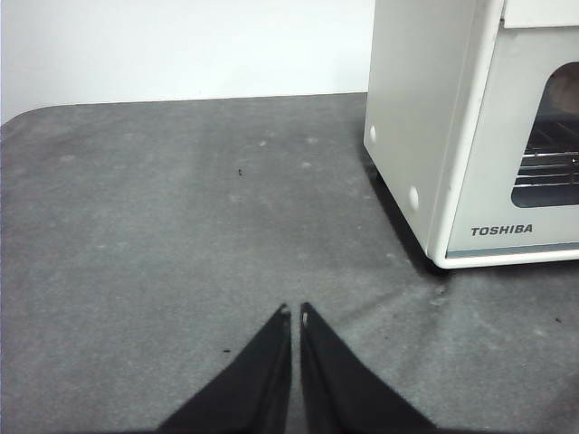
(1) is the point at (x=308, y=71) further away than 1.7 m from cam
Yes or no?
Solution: no
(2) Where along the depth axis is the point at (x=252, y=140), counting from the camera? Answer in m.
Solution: Depth: 0.55 m.
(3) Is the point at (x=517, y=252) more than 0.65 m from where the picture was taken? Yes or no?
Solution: no
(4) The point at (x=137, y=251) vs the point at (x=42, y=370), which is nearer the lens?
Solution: The point at (x=42, y=370).
